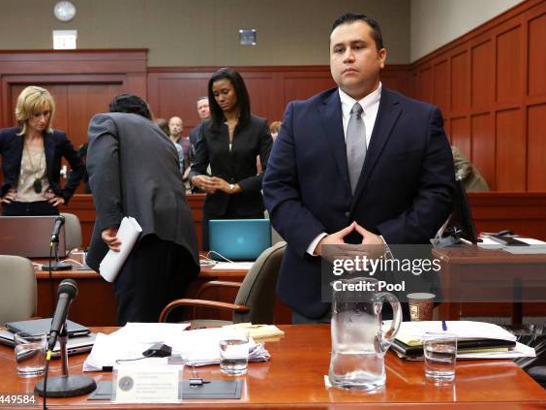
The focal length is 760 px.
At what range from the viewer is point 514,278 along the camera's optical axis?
3.22 m

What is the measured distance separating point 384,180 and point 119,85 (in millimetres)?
8943

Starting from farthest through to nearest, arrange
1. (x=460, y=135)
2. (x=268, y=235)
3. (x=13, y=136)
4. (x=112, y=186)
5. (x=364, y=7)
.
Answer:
(x=364, y=7), (x=460, y=135), (x=13, y=136), (x=268, y=235), (x=112, y=186)

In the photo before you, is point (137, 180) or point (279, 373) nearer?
point (279, 373)

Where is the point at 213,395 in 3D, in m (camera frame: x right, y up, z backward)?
(-0.12, -0.39, -1.56)

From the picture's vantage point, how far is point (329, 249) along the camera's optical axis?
2.15 meters

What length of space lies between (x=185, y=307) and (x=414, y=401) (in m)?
2.27

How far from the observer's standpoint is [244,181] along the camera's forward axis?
4.17 meters

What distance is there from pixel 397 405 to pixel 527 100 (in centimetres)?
588

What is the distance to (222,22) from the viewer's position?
10.6m

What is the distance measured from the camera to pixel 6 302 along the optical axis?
2943mm

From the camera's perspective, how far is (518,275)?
318 centimetres

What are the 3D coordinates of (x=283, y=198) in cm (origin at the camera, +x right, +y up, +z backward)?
(3, 2, -231)

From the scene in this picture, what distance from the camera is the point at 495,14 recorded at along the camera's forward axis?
7469mm

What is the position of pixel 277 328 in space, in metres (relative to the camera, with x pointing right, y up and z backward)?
(0.01, -0.35, -2.14)

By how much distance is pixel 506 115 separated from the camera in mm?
7353

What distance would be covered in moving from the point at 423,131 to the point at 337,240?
449 millimetres

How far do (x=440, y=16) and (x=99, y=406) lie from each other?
8.46 metres

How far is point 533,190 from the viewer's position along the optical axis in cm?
682

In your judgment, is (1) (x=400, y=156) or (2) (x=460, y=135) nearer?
(1) (x=400, y=156)

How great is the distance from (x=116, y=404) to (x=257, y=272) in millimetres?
1454

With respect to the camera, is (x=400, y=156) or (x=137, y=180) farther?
(x=137, y=180)

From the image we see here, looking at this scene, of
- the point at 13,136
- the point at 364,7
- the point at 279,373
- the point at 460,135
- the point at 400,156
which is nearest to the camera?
the point at 279,373
